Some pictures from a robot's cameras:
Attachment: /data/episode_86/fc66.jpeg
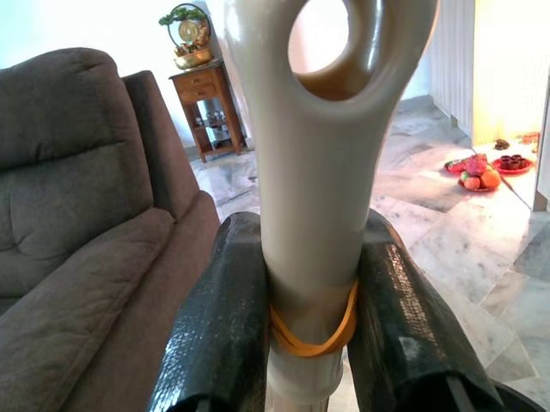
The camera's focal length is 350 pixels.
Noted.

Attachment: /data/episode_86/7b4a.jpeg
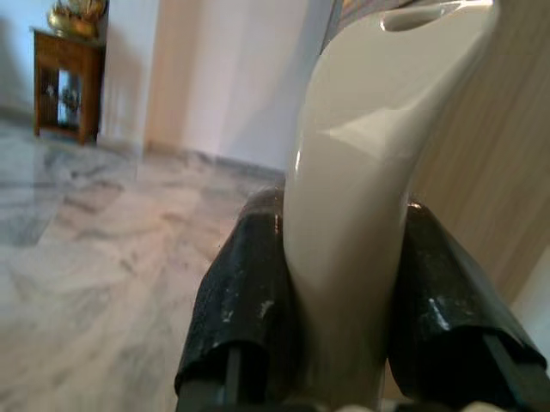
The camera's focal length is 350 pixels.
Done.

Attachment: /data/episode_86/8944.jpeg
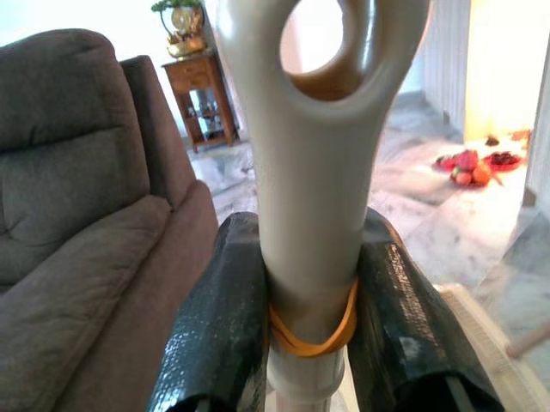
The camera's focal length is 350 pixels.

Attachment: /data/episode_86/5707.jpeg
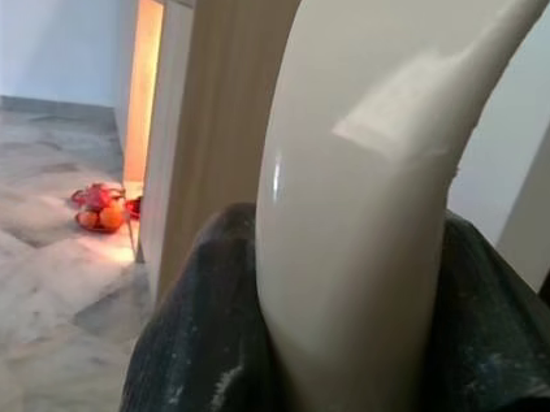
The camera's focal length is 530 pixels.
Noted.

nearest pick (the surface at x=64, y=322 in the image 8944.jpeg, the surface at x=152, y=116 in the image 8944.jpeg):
surface at x=64, y=322 in the image 8944.jpeg
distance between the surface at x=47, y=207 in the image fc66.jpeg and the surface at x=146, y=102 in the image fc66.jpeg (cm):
35
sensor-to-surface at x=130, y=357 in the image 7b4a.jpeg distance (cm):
95
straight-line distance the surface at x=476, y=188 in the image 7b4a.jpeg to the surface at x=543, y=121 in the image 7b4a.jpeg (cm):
19
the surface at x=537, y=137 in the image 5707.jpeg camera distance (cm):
84
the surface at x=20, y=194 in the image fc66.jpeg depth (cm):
85
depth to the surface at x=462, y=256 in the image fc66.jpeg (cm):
123
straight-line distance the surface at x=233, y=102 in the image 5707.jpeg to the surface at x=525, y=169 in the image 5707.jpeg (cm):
54
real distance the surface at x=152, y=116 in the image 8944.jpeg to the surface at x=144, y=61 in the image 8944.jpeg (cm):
15
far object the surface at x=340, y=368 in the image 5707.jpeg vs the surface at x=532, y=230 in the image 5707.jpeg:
surface at x=532, y=230 in the image 5707.jpeg
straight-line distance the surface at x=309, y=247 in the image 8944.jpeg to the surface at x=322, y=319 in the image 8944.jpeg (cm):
2
